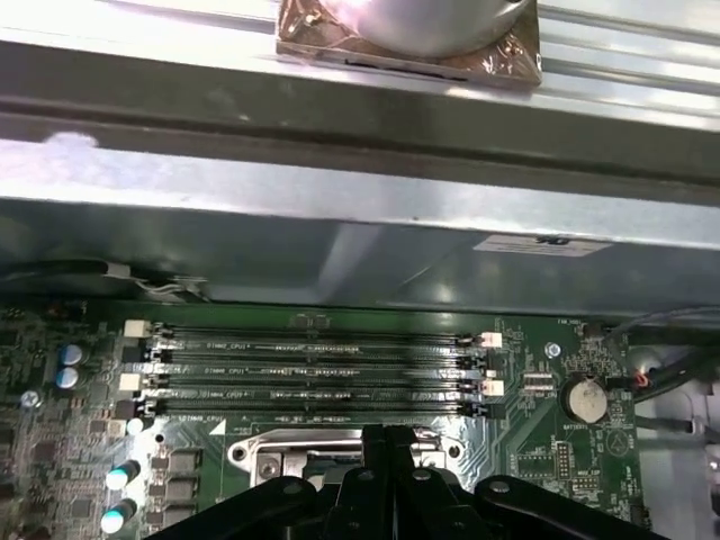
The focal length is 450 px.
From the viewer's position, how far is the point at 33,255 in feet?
0.433

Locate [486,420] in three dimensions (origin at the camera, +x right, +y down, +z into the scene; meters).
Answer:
(0.060, 0.067, 0.206)

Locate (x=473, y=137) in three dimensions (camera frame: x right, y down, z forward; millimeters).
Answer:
(16, -19, 60)

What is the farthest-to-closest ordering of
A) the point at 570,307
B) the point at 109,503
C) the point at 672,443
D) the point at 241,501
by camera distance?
1. the point at 672,443
2. the point at 570,307
3. the point at 109,503
4. the point at 241,501

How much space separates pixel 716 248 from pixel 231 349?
16.9 cm

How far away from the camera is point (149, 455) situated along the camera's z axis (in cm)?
17.9

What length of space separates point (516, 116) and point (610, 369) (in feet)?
0.669

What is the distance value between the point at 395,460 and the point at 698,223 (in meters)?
0.095

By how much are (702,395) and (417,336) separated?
175mm

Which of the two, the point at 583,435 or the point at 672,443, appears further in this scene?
the point at 672,443

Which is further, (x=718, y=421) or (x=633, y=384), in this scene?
(x=718, y=421)

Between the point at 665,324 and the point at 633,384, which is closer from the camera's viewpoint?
the point at 633,384

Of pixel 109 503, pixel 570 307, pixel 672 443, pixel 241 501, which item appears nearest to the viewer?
pixel 241 501

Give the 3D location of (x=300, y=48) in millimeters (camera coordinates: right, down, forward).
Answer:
(-31, -125, 245)

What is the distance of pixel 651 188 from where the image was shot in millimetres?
65

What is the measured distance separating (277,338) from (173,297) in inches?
1.82

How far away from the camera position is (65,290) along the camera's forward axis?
17.4cm

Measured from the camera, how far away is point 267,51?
0.249 meters

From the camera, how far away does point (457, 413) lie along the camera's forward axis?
20.2 cm

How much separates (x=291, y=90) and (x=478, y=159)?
0.086 feet

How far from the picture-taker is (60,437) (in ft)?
0.575

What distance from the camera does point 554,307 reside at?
19.8 centimetres

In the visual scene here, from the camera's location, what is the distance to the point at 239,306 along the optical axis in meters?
0.194
